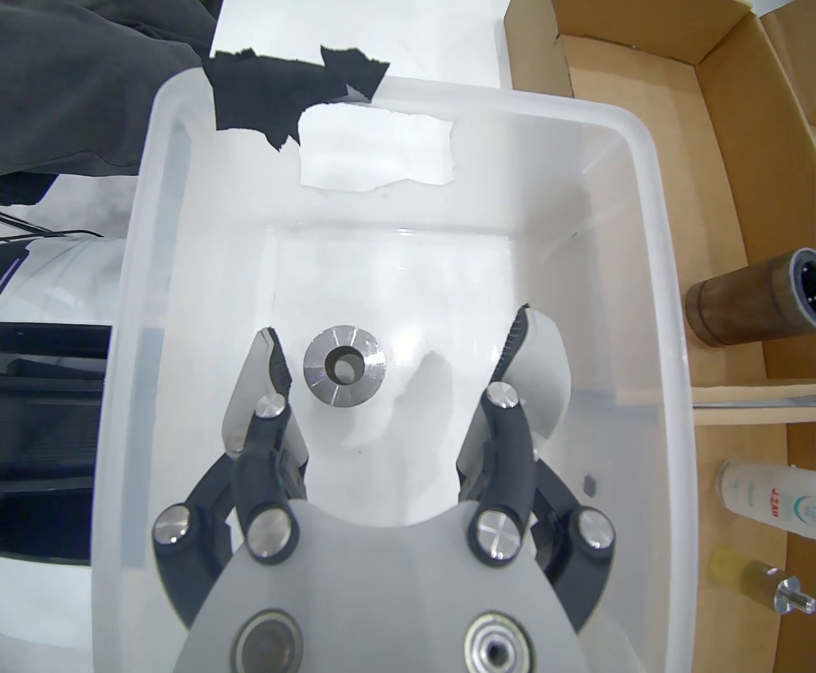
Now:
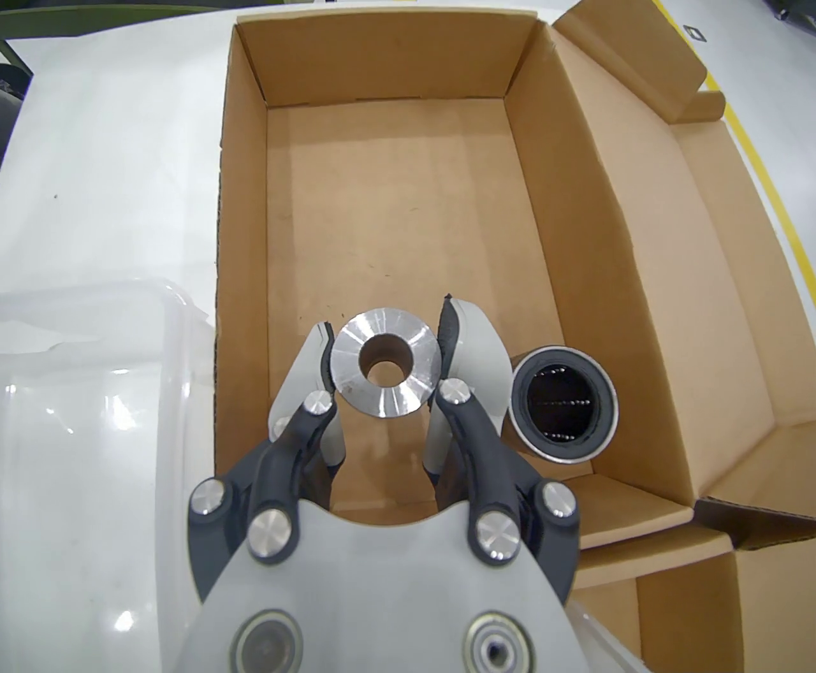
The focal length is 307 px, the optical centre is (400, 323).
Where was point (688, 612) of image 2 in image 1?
out of view
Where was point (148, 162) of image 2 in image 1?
[396, 49]
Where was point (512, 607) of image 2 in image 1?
on the gripper
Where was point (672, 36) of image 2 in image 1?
out of view
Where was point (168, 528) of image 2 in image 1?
[666, 308]
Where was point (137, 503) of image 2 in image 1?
[413, 360]
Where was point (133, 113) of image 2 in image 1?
[371, 0]
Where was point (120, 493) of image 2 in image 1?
[395, 349]
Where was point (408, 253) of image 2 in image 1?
hidden
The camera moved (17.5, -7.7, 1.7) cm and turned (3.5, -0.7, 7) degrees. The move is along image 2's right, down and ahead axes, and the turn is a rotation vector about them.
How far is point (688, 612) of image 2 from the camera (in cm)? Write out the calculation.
In image 1: out of view, so can't triangulate
Depth by eye ~ 14.2 cm
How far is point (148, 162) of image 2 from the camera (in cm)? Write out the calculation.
In image 1: (396, 49)
Lens distortion: too large to triangulate
Depth by eye ~ 23.2 cm
